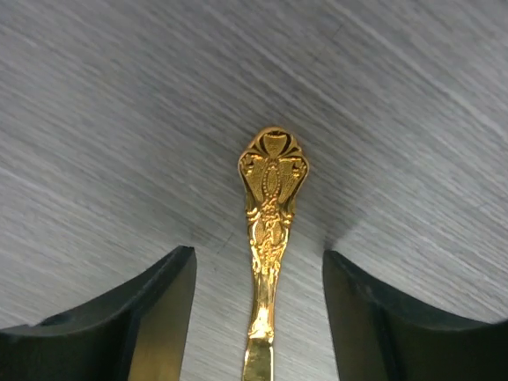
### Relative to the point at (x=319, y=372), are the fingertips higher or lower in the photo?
higher

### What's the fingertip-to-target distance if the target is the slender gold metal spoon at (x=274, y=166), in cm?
4.1

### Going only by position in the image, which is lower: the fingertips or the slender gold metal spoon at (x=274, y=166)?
the fingertips

